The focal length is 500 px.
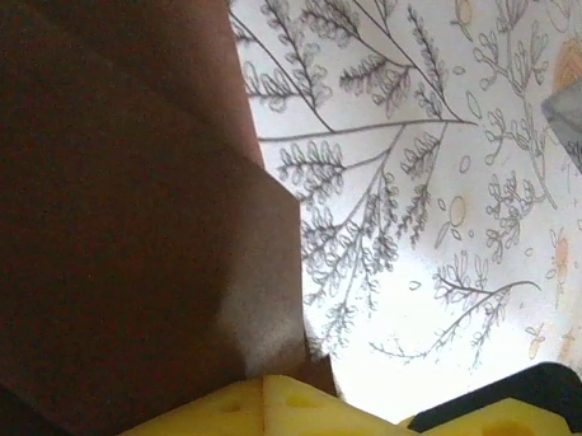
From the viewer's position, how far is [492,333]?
0.172 m

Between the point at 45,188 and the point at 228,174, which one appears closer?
the point at 45,188

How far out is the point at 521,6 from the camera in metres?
0.164

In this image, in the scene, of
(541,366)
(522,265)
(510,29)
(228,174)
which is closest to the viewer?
(228,174)

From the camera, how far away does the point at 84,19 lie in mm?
64

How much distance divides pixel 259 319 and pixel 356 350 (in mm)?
37

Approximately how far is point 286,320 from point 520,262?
12.0 centimetres

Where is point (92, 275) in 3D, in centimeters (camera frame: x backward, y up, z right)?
(-6.8, -0.8, -2.8)

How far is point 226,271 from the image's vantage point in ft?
0.276

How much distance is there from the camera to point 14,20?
0.058m

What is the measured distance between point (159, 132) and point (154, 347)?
33 millimetres

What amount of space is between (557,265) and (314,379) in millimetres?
147

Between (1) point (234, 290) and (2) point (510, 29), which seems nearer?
(1) point (234, 290)

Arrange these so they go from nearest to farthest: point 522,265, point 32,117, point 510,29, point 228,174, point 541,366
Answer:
point 32,117 < point 228,174 < point 541,366 < point 510,29 < point 522,265

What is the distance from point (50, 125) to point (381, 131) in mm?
76

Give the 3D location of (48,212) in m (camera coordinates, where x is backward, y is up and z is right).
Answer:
(-0.063, 0.001, -0.032)

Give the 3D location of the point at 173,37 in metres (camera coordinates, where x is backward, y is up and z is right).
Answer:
(-0.074, 0.027, -0.018)

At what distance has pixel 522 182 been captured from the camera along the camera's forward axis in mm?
178

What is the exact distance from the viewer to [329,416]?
0.075 metres

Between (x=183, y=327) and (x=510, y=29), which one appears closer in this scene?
(x=183, y=327)

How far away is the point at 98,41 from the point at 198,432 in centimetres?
5.7

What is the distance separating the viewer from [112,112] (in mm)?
68

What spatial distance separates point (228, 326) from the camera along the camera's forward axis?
8.5cm
